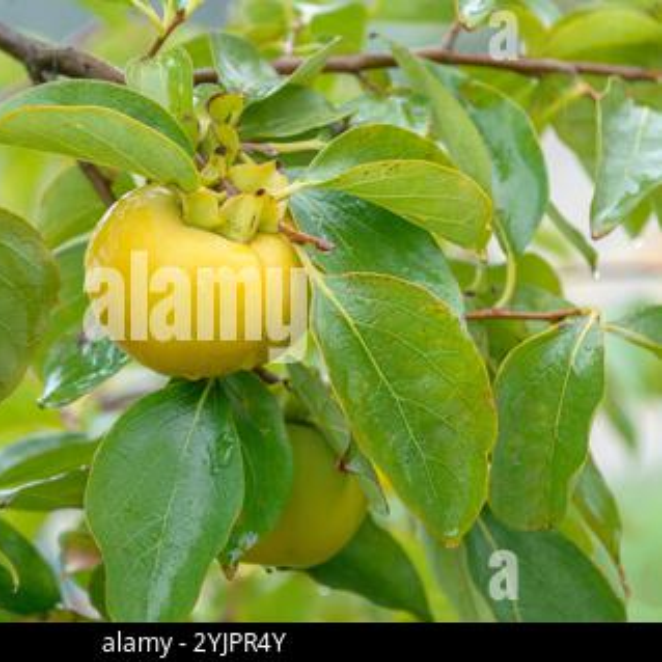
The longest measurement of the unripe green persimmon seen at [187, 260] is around 6.8 cm.
